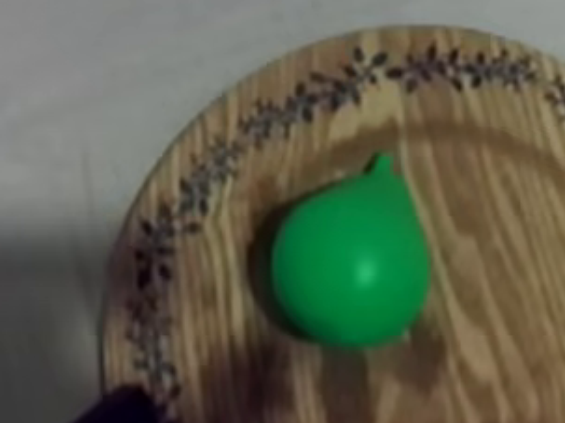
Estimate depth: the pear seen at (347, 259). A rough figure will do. 31cm
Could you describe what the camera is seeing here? A smooth, bright green object, rounded with a tapered tip like a pear, rests on a round plate or board with a wood-grain look. Dark leafy sprigs run around the rim, and the surface underneath is pale grey. A dark shape pokes in at the bottom left corner.
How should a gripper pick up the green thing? Gently, around its wide rounded body.
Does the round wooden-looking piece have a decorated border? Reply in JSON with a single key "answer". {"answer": "yes"}
